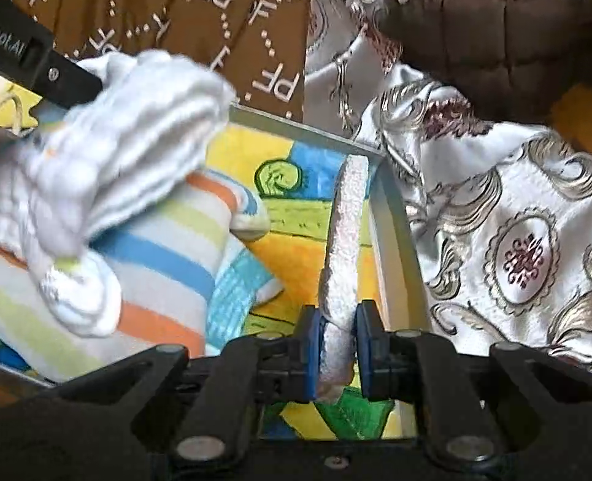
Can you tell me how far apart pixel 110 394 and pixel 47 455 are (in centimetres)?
2.3

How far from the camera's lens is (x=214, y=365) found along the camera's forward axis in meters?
0.086

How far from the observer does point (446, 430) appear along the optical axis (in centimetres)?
6.1

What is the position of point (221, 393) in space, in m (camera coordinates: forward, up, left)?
(0.075, -0.026, 0.013)

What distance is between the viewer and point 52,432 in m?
0.058

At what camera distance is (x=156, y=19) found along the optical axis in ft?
0.898

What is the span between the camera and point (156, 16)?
274 mm

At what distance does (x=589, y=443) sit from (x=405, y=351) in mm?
52

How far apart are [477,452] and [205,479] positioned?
37mm

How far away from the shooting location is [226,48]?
285 millimetres

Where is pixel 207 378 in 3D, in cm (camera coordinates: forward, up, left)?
(8.0, -2.5, 1.7)

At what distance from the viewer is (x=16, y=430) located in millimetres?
57

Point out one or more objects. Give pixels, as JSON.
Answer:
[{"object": "striped cloth", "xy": [146, 278]}, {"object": "silver patterned cloth", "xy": [527, 229]}]

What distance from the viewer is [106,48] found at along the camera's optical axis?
10.36 inches

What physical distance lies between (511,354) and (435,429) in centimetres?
3.3
